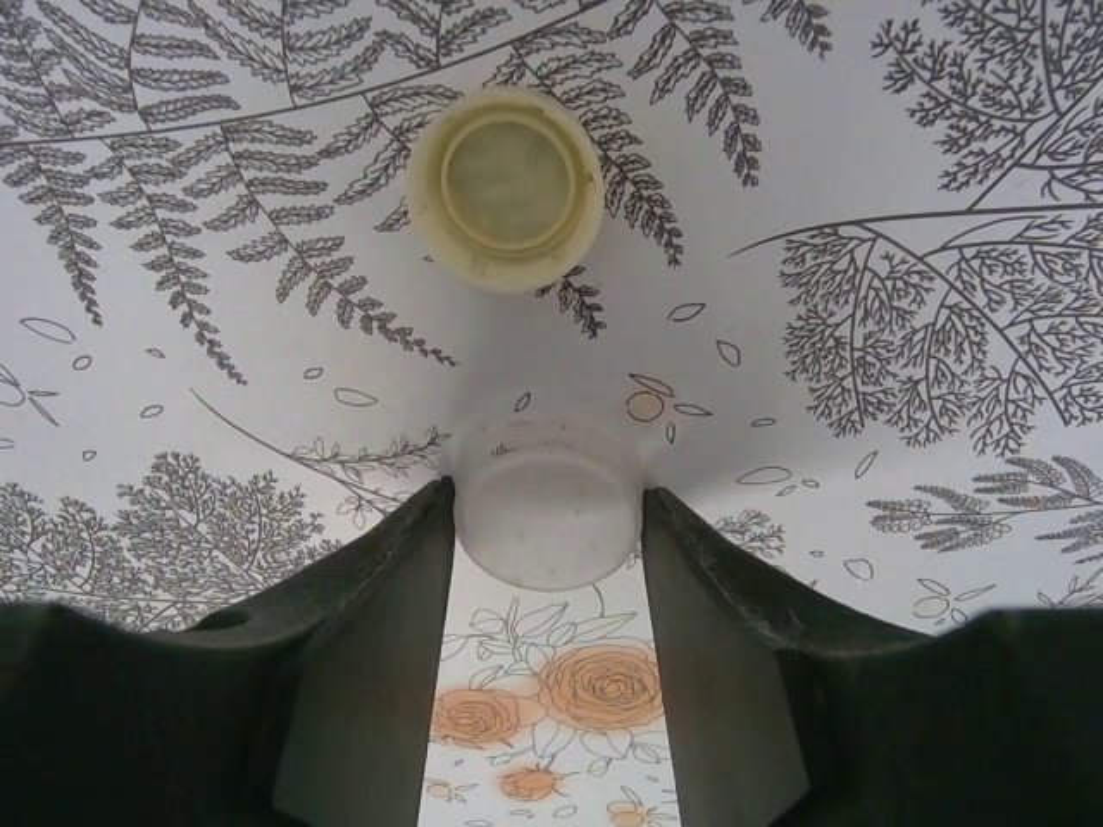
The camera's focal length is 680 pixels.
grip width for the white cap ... 37 mm.
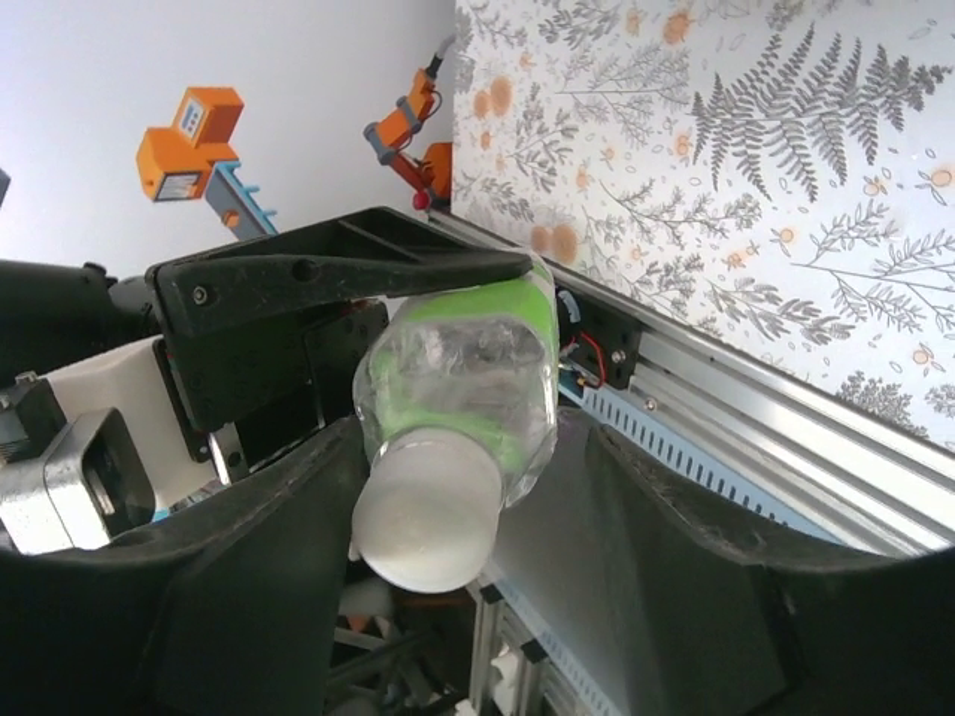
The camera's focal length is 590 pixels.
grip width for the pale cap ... 30 mm.
